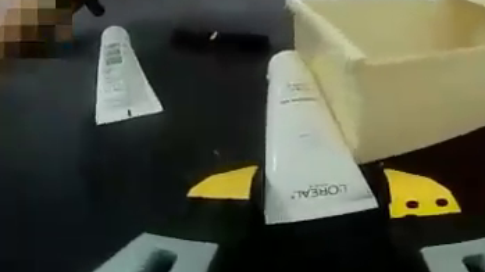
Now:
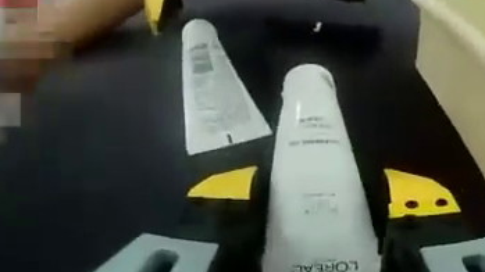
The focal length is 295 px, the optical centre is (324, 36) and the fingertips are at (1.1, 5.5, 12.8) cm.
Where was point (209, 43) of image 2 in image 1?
[120, 43]
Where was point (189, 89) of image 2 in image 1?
[102, 77]
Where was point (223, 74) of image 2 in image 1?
[129, 65]
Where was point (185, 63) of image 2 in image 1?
[101, 58]
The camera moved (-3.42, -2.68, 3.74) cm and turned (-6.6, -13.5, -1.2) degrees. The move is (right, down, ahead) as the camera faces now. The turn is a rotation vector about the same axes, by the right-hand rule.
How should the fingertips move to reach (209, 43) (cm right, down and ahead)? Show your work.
Same point in image 1: (120, 43)
Lens distortion: noticeable, but triangulation still works here
With the camera's turn undone = (120, 43) rotated by (6.6, 13.5, 1.2) degrees = (209, 7)
Shift in y = 7 - 43 = -36 px
Pixels from centre = 7 - 36 = -29 px
Depth = (focal length × move down - pixels from centre × move ahead) / shift = (295 × (-2.68) - (-29) × 3.74) / (-36) = (-790.6 - (-108.46)) / (-36) = -682.14 / (-36) = 18.9 cm
Right of the camera ≈ -7.9 cm
Down from the camera ≈ 0.5 cm
Offset = (right, down, depth) - fingertips = (-7.9, 0.5, 18.9) - (1.1, 5.5, 12.8) = (-9.0, -5.0, 6.1) cm
Between the fingers? no
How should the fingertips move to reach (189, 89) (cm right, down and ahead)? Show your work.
Same point in image 1: (102, 77)
Lens distortion: too large to triangulate
Depth by eye ≈ 16.0 cm
Right of the camera ≈ -8.0 cm
Down from the camera ≈ 3.2 cm
Offset = (right, down, depth) - fingertips = (-8.0, 3.2, 16.0) - (1.1, 5.5, 12.8) = (-9.1, -2.3, 3.2) cm
Between the fingers? no
